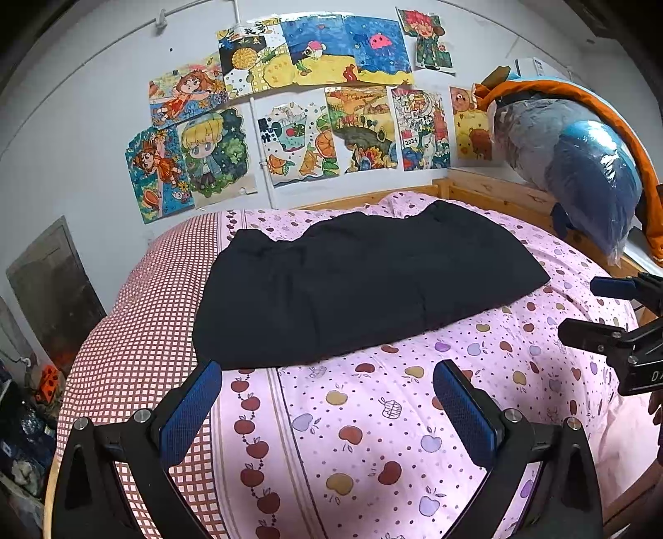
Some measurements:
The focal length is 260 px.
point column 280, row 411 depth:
22 cm
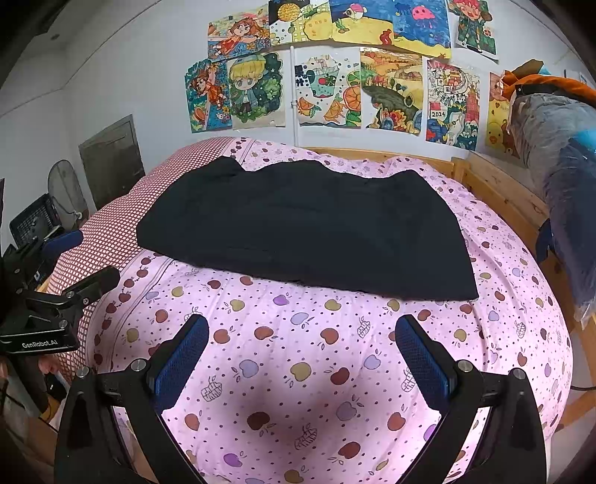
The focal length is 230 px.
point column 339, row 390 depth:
18 cm
